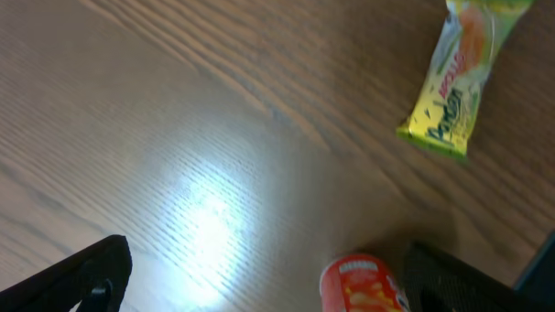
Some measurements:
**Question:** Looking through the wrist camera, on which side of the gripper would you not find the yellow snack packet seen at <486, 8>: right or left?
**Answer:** left

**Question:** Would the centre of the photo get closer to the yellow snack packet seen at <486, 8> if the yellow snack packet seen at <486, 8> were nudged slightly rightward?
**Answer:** no

